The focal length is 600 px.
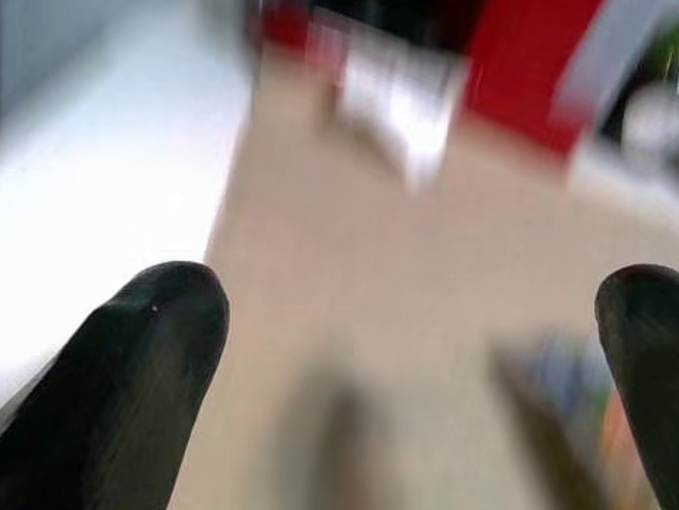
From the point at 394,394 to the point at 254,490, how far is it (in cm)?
6.1

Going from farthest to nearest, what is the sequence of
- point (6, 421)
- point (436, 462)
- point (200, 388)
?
point (436, 462)
point (200, 388)
point (6, 421)

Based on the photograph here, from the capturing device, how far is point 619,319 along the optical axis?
0.092m

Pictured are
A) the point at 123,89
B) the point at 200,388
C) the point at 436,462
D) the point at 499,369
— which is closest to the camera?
the point at 200,388

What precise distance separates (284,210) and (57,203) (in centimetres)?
9.5

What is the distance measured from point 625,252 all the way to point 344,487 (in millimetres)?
267

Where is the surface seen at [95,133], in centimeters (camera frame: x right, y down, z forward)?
(-11.6, -5.8, 28.4)

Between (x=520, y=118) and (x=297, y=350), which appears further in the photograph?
(x=520, y=118)

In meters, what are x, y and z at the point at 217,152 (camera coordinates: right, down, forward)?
(-0.062, -0.052, 0.304)

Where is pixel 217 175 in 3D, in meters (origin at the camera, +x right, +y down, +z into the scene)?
(-0.058, -0.038, 0.284)

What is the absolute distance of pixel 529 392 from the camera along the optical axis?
0.215 m

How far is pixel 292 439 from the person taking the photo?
0.171 meters

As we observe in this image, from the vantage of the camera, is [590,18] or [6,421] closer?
[6,421]

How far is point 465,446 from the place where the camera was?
187mm

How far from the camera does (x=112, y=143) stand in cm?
28.2

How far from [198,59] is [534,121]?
0.228 metres

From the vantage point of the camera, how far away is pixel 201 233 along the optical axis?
24.2 cm

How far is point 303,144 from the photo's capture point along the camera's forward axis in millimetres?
336

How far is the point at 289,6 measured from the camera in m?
0.367

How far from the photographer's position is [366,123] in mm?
349

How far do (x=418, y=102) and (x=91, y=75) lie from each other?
0.191 meters

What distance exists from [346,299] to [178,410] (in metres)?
0.153
